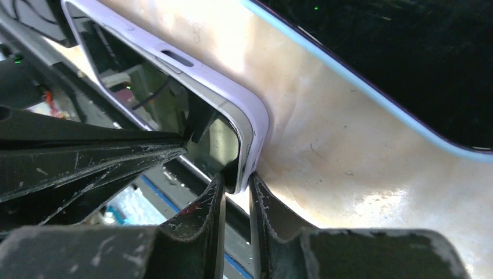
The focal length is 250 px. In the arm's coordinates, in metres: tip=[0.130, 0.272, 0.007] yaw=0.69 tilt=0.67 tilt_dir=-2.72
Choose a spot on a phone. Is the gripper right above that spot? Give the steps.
Phone: at (177, 97)
Going straight down, the gripper lands at: (244, 171)
Offset right in the picture ≈ -0.032 m
Offset up in the picture ≈ 0.046 m
Picture right, in the arm's axes = (cos(yaw), sin(yaw)) = (cos(0.69), sin(0.69)) = (0.771, 0.637)
Picture up, in the arm's axes = (-sin(yaw), cos(yaw)) = (-0.637, 0.771)
Move = offset right × picture right + offset up × picture up = -0.032 × (0.771, 0.637) + 0.046 × (-0.637, 0.771) = (-0.054, 0.015) m
Goal = tip + move = (0.130, 0.272) + (-0.054, 0.015) = (0.076, 0.287) m
Distance to move = √((-0.054)² + 0.015²) = 0.056 m
Lined up (within 0.02 m)? 0.056 ≥ 0.02, so no
